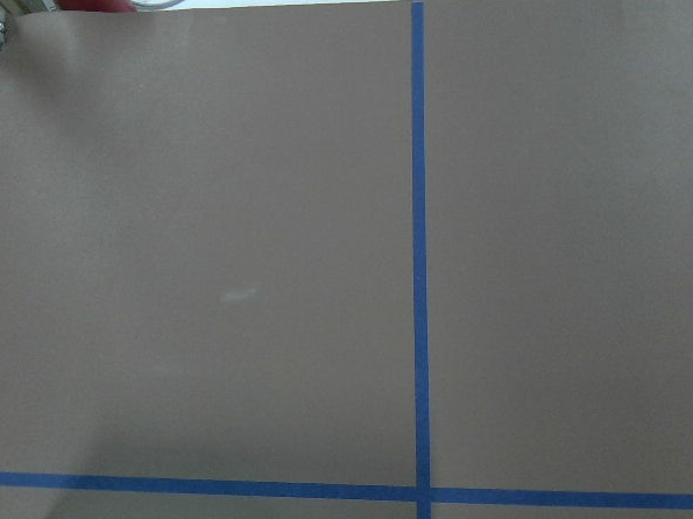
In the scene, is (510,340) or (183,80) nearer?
(510,340)

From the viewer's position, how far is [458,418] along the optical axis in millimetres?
398

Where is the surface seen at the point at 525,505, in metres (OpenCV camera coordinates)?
(0.126, 0.174, 0.382)

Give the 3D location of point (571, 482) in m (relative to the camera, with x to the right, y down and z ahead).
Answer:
(0.159, 0.158, 0.384)

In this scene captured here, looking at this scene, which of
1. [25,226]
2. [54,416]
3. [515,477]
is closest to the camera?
[515,477]

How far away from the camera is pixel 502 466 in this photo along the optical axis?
38.9 centimetres

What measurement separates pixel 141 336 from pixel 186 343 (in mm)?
38

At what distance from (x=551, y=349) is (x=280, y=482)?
0.223m

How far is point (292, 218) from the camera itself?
0.440 meters

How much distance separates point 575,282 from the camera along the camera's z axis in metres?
0.413

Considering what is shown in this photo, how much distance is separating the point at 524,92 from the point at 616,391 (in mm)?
245

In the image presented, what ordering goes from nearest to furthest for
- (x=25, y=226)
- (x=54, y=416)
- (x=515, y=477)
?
(x=515, y=477)
(x=54, y=416)
(x=25, y=226)

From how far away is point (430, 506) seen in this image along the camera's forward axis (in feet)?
1.267

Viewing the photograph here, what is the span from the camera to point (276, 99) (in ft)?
1.518

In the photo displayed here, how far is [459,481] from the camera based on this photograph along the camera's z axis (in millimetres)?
389

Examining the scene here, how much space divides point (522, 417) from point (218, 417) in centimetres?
22.6

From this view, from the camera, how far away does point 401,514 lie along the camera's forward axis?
38.6cm

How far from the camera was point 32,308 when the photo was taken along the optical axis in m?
0.438

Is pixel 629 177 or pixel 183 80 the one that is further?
pixel 183 80

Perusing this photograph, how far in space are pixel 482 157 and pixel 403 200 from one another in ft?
0.241

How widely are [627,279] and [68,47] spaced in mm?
516

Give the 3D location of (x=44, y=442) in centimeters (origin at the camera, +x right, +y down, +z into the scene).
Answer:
(-23.4, 14.2, 41.4)

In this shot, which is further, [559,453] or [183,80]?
[183,80]
